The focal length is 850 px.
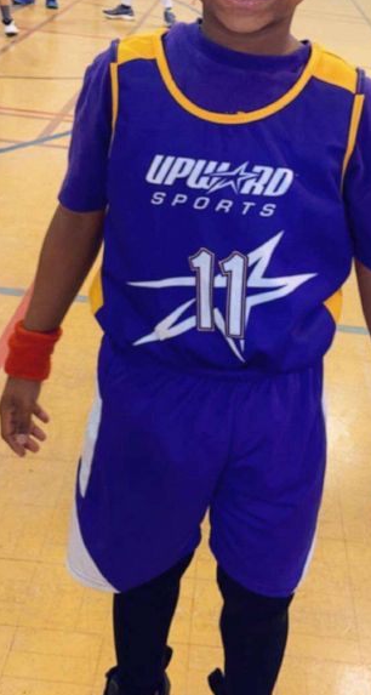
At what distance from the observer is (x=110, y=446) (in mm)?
1313

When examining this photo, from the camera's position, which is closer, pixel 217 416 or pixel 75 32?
pixel 217 416

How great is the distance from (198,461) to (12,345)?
0.37 m

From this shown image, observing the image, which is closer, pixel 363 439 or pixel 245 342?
pixel 245 342

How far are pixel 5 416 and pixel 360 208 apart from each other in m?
0.69

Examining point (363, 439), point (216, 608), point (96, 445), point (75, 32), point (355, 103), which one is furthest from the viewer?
point (75, 32)

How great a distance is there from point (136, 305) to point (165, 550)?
0.40 m

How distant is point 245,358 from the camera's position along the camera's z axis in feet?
3.92

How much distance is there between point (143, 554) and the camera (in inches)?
53.7

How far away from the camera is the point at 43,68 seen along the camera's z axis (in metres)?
6.14

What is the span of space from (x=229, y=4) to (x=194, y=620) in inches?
53.5

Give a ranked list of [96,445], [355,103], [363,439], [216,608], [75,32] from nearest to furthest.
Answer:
[355,103] < [96,445] < [216,608] < [363,439] < [75,32]

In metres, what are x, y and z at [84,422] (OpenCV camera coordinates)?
(-0.29, 0.22, 2.53)

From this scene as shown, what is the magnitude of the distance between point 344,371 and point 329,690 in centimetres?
123

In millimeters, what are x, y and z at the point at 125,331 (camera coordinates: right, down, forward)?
(-87, -24, 1245)

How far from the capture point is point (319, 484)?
1.35 meters

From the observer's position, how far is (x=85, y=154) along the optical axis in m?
1.19

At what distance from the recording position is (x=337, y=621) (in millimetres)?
1948

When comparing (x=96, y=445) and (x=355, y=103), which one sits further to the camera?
(x=96, y=445)

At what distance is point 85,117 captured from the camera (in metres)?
1.18

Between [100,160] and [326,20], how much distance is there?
888cm

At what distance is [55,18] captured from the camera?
7.80 meters

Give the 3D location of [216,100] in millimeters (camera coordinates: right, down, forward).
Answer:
(40, -326, 1091)
